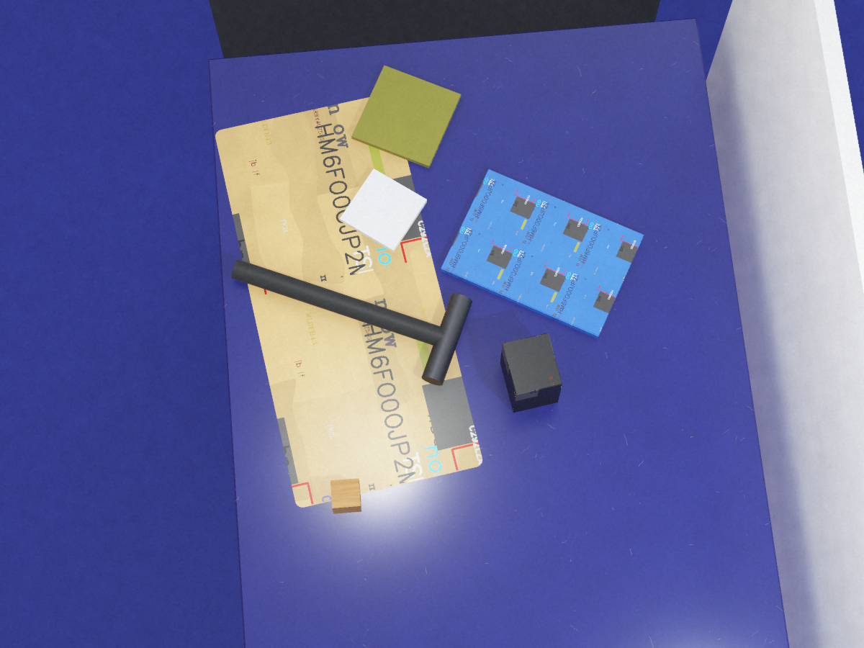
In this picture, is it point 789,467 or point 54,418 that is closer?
point 789,467

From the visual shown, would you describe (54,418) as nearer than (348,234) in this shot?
No

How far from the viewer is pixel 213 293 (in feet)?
10.263

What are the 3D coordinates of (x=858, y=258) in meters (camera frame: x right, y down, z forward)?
(0.425, -0.066, 1.836)

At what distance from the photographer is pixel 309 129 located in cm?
230.9

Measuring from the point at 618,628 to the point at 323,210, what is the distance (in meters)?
0.621

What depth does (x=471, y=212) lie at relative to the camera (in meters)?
2.264

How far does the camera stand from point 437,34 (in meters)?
2.726

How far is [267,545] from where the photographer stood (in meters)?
2.155

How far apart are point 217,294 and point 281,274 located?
3.005 feet

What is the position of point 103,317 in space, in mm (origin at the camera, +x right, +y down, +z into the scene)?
(-556, -12, 3116)

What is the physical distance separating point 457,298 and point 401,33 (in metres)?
0.641

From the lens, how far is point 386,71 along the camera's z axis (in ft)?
7.620

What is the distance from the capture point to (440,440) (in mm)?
2191

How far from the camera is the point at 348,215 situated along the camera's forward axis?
7.434 feet

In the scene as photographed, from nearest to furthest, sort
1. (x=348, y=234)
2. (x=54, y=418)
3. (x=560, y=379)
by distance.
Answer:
(x=560, y=379), (x=348, y=234), (x=54, y=418)

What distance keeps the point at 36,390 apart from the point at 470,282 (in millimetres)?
1107

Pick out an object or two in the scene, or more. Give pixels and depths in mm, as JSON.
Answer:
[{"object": "box", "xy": [531, 372], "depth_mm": 2128}, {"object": "tile", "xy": [406, 117], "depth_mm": 2304}]
